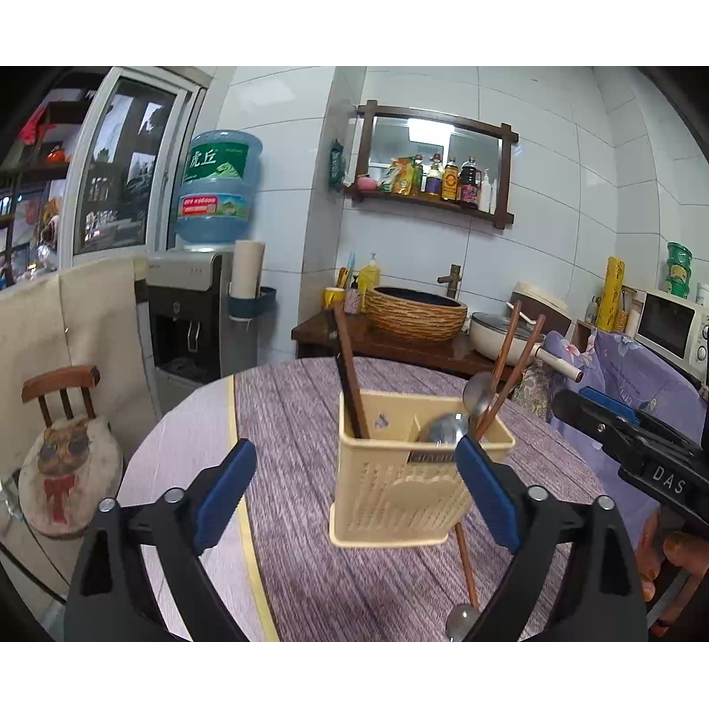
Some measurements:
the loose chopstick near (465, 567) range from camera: 0.21 m
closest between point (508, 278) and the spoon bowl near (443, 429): the spoon bowl near (443, 429)
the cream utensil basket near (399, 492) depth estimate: 0.19 m
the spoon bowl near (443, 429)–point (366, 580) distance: 0.17 m
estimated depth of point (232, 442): 0.35 m
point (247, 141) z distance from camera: 0.57 m
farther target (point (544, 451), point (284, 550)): point (544, 451)
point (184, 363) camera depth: 0.85 m
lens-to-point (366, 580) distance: 0.20 m
